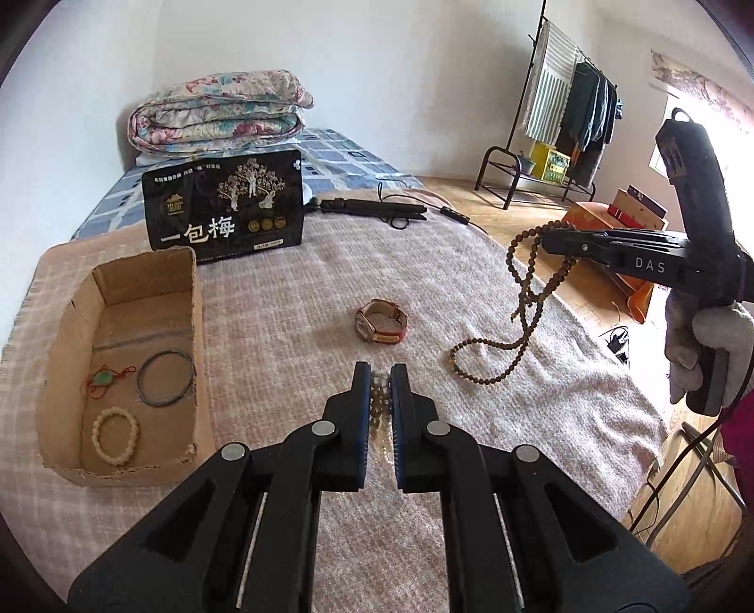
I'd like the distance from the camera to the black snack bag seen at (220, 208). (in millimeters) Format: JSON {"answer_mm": 351}
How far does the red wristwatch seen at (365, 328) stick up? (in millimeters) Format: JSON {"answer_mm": 21}
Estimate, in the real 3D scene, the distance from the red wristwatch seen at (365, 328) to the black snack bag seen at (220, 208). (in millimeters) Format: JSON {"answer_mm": 263}
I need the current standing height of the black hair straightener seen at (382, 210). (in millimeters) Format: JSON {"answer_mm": 21}
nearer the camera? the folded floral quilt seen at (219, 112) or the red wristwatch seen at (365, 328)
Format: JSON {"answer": "red wristwatch"}
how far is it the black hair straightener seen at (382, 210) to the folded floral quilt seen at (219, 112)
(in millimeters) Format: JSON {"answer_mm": 830}
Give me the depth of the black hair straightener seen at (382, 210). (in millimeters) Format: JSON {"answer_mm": 561}
